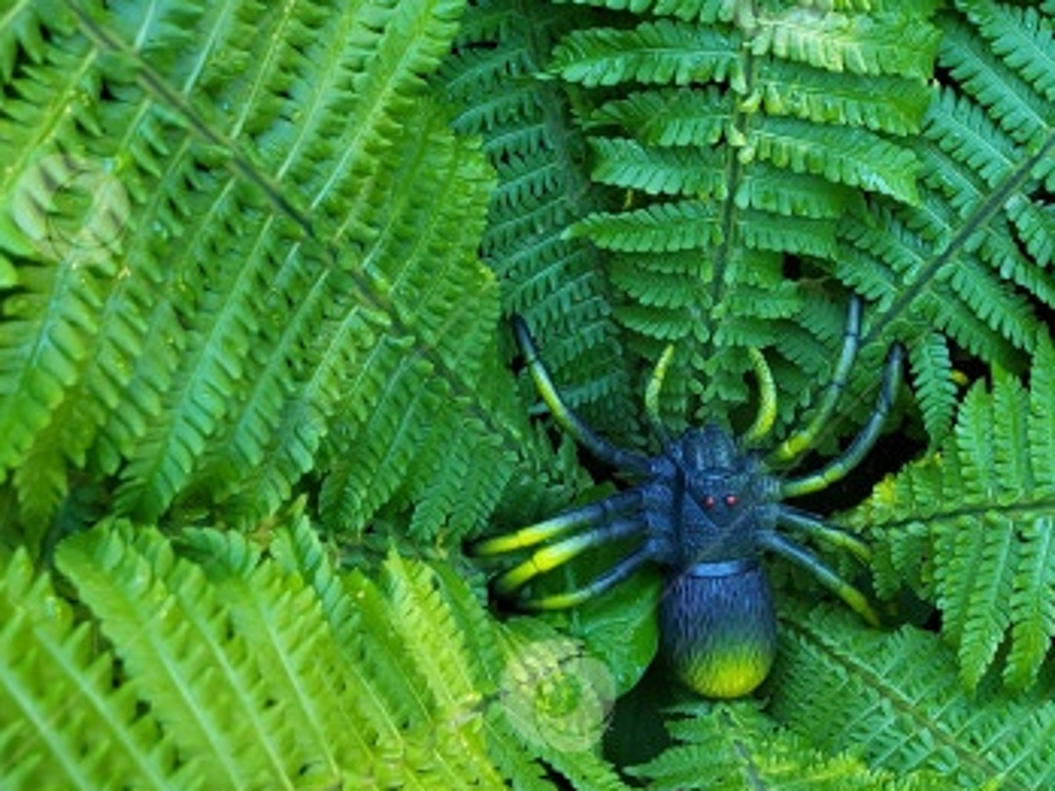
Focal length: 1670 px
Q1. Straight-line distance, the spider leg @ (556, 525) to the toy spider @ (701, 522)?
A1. Straight line: 4.0 cm.

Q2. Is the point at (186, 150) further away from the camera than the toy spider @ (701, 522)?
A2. No

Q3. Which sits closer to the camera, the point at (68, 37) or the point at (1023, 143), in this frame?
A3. The closer one is the point at (68, 37).

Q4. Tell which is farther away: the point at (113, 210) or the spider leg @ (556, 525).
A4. That's the spider leg @ (556, 525).

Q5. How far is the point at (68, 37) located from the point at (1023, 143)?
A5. The distance is about 21.8 cm.

